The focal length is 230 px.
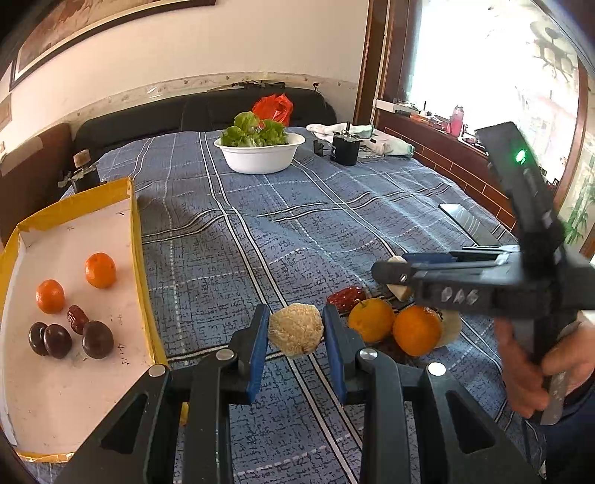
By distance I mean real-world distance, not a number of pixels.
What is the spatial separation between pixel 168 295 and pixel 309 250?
0.133 meters

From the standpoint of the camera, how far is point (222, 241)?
227 millimetres

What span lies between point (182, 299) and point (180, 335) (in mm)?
35

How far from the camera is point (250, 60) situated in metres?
1.163

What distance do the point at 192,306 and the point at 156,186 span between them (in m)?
0.235

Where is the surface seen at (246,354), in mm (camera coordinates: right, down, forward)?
(-19, 39, 79)

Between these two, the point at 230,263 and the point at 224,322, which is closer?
the point at 224,322

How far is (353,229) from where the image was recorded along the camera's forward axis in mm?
259

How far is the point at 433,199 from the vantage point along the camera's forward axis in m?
0.361

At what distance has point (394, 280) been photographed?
166 mm

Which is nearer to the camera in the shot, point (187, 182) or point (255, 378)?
point (255, 378)

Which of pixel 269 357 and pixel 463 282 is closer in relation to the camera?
pixel 463 282

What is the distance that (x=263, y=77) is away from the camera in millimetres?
1281

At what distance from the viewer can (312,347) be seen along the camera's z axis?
0.107 m

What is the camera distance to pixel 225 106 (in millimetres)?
1169

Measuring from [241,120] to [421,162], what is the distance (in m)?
1.032

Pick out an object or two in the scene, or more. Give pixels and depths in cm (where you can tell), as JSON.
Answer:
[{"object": "red bag", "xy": [273, 106], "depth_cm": 92.5}, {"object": "red date", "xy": [346, 298], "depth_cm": 17.0}, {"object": "yellow-rimmed tray", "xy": [136, 231]}]

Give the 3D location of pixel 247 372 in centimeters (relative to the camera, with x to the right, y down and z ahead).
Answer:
(-1.7, 4.3, 7.2)
